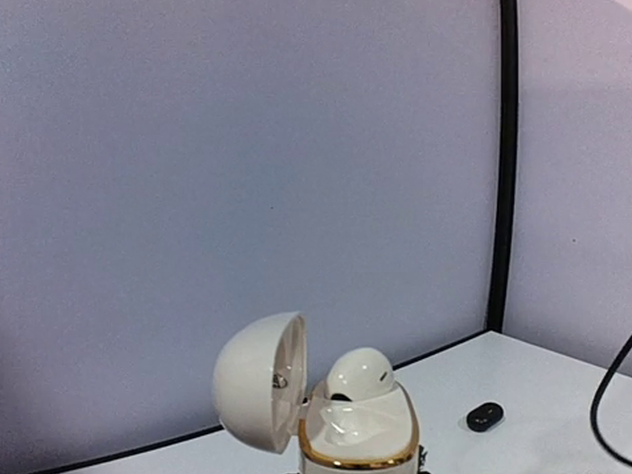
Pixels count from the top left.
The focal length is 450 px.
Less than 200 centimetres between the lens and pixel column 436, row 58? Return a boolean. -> true
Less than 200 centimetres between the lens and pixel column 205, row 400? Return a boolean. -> true
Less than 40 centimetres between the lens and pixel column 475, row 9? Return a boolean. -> false
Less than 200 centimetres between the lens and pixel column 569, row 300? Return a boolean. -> true
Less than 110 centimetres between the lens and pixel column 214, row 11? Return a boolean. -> true
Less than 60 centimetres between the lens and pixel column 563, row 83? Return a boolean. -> false
